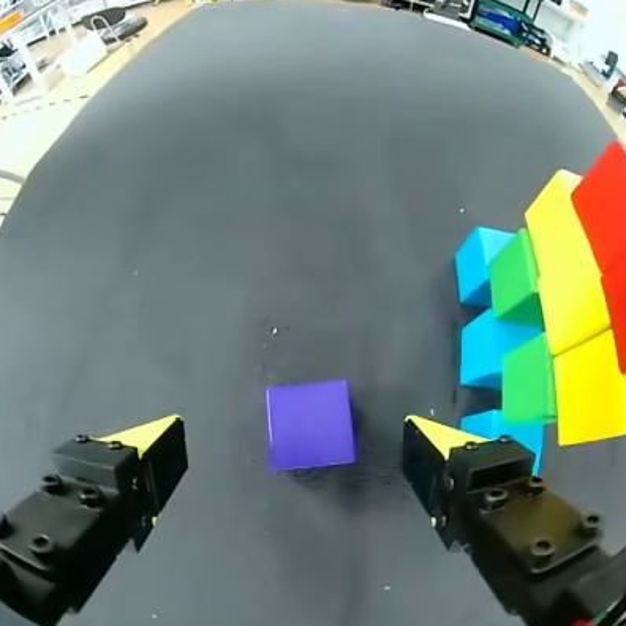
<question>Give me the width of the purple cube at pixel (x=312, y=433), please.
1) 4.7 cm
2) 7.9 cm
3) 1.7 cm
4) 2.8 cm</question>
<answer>4</answer>
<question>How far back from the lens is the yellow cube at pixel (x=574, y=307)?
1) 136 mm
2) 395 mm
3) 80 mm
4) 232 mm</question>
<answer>3</answer>
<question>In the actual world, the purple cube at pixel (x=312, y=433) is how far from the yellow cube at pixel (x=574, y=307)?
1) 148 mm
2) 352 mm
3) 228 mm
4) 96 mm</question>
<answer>4</answer>
